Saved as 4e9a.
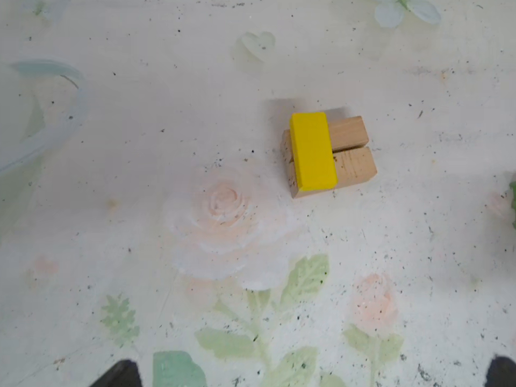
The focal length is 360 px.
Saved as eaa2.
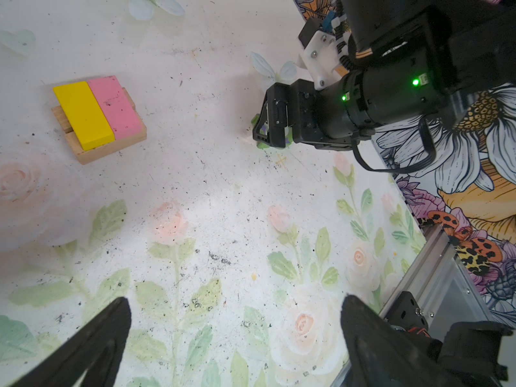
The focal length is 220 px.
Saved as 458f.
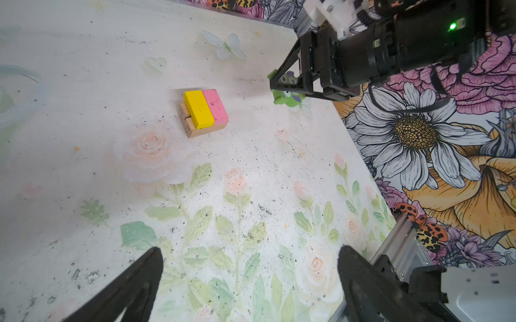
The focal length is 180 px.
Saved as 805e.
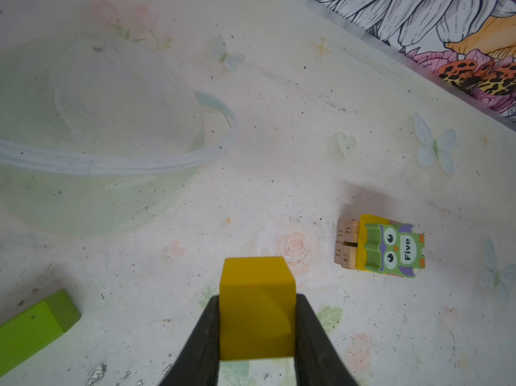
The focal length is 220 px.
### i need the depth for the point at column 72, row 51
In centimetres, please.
Roughly 21.2 centimetres.

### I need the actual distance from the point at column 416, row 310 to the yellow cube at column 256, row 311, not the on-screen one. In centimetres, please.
My estimate is 34.6 centimetres.

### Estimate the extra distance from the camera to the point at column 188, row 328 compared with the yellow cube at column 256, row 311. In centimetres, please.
The point at column 188, row 328 sits 13.6 centimetres further back.

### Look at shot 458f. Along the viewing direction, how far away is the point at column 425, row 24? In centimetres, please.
I'd say 16.6 centimetres.

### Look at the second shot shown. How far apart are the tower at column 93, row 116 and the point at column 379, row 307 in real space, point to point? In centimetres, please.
~47.8 centimetres

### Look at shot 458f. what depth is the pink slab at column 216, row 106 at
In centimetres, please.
Its depth is about 31.9 centimetres.

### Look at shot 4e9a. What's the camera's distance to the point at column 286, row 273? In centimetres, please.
30.8 centimetres.

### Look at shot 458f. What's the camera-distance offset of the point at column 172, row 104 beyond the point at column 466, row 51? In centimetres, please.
16.8 centimetres behind.

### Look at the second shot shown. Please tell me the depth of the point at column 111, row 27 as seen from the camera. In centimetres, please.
The camera is 27.3 centimetres from the point at column 111, row 27.

